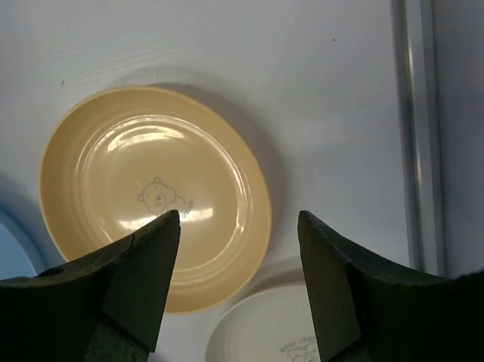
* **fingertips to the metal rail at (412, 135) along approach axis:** 95 mm
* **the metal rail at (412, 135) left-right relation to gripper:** right
